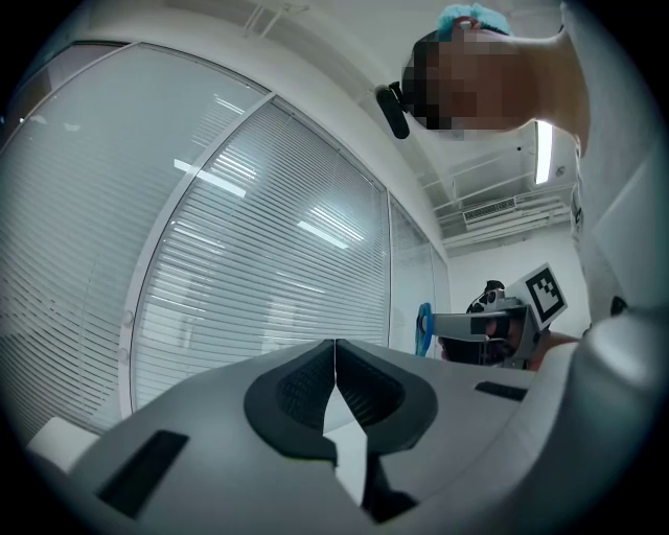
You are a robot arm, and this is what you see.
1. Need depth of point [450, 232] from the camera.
About 2611 millimetres from the camera.
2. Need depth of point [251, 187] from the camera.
About 491 millimetres from the camera.
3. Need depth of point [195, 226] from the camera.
About 359 millimetres from the camera.
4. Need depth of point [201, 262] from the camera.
About 362 millimetres from the camera.
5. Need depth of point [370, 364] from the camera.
About 75 millimetres from the camera.
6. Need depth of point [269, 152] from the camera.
About 557 millimetres from the camera.
